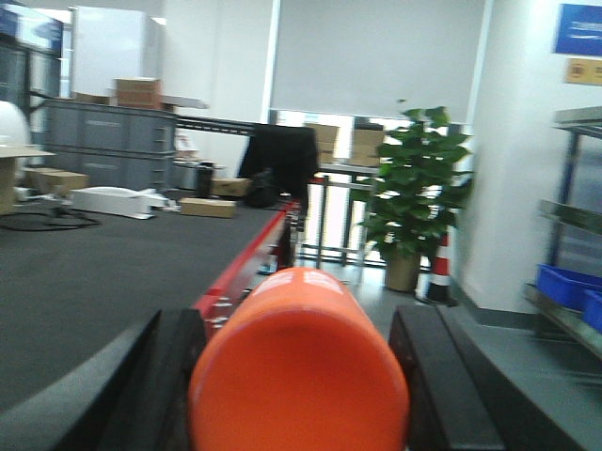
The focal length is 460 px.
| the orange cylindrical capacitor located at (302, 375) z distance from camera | 9.2 centimeters |
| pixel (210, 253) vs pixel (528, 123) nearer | pixel (210, 253) |
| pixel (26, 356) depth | 62.8 centimeters |
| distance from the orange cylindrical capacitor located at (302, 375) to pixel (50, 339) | 71.0 centimeters |
